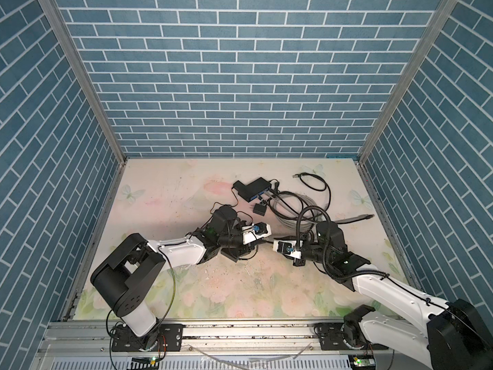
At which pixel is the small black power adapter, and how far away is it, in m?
(259, 209), 1.037 m
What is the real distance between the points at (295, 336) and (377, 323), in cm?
25.7
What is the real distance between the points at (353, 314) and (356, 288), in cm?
13.4
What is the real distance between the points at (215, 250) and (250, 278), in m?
0.258
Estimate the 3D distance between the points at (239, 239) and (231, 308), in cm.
23.9
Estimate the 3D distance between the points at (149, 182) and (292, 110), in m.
0.712
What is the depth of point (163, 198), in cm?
109.0
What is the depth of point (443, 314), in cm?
44.9
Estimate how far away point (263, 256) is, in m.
0.923
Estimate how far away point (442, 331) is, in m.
0.413
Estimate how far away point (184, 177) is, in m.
1.163
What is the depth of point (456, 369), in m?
0.404
